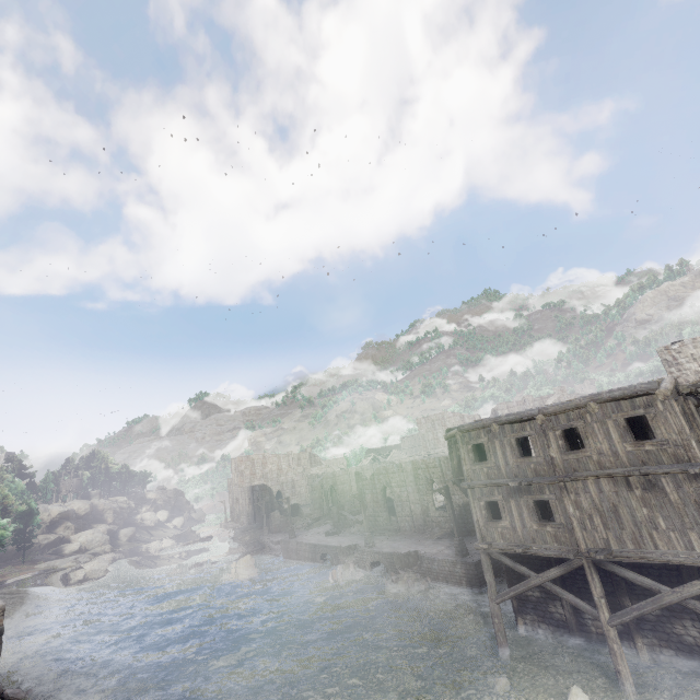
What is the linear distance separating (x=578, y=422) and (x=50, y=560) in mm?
88880

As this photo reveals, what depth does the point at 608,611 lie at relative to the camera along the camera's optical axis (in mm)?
13320

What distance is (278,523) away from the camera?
5250 centimetres

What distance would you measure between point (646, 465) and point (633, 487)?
96 cm

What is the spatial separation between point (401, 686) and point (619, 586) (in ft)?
34.1

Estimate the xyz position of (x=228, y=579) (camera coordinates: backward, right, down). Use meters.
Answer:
(-37.50, -13.07, 24.55)

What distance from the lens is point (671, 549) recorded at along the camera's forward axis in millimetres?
12172

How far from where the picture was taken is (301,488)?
76000 mm

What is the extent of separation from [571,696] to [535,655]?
3725mm

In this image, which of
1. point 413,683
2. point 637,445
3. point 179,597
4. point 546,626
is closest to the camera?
point 637,445

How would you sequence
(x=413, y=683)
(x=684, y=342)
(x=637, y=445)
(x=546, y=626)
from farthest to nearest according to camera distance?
(x=684, y=342), (x=546, y=626), (x=413, y=683), (x=637, y=445)

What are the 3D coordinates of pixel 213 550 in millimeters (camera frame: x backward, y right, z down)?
(-57375, -22322, 32901)

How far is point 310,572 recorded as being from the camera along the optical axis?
34.0 m

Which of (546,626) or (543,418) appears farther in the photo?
(546,626)

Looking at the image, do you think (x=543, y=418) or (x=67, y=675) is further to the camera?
(x=67, y=675)

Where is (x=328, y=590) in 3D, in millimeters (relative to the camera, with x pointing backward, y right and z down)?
(-28766, -1753, 19731)

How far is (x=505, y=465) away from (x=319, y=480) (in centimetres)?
4598

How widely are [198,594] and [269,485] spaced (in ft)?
125

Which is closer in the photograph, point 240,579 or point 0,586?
point 240,579

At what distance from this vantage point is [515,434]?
16562 mm

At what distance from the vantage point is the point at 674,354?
25.2 metres

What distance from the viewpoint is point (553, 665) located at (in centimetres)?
1490

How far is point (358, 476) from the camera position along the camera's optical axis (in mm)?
48219
